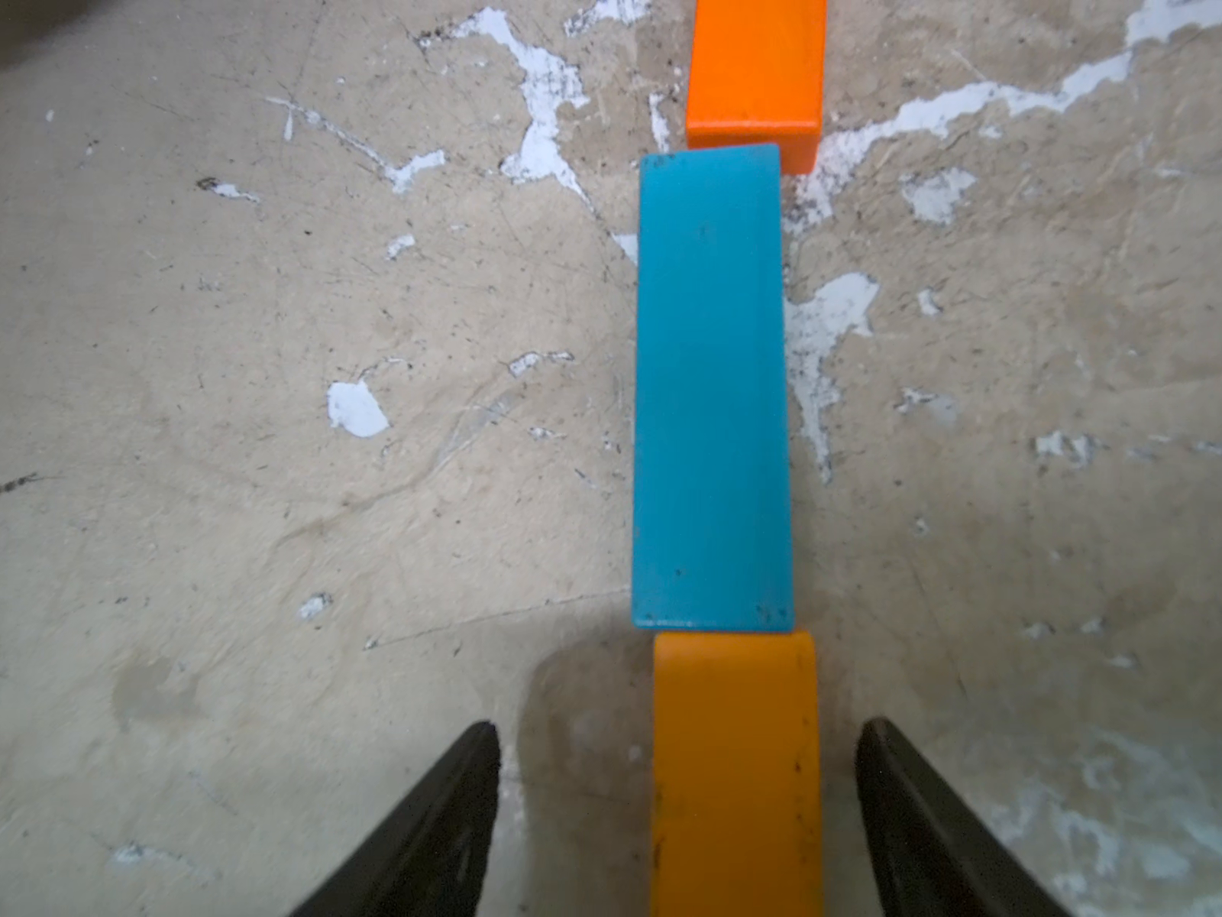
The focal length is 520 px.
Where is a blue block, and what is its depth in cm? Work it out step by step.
Location: (712, 498)
Endpoints: (712, 149), (712, 630)
Apparent span = 630 − 149 = 481 px
Physical span ≈ 8.9 cm
Depth = focal length × physical span / apparent span = 520 × 8.9 / 481 = 9.6 cm
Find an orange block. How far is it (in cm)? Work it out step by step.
Location: (738, 785)
Endpoints: (654, 774), (819, 774)
Apparent span = 819 − 654 = 165 px
Physical span ≈ 2.8 cm
Depth = focal length × physical span / apparent span = 520 × 2.8 / 165 = 8.8 cm
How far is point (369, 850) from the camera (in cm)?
6.6
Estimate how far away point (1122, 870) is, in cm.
9.1
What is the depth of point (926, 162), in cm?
11.7
